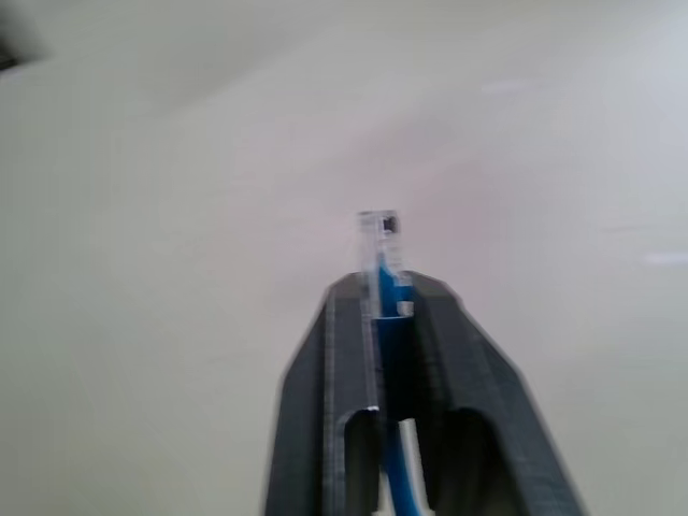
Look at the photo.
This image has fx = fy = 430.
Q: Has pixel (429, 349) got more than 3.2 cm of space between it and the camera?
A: Yes
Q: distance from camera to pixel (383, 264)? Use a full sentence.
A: Looking through the camera, pixel (383, 264) is about 8.6 cm away.
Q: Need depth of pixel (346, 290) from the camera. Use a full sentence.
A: Pixel (346, 290) is at a depth of 8.1 cm.
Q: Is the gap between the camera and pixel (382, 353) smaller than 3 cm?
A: No
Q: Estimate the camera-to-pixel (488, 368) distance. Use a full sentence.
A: The camera sees pixel (488, 368) at a depth of 6.5 cm.
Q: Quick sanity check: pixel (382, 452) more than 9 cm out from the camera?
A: No
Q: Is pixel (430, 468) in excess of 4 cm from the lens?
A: Yes
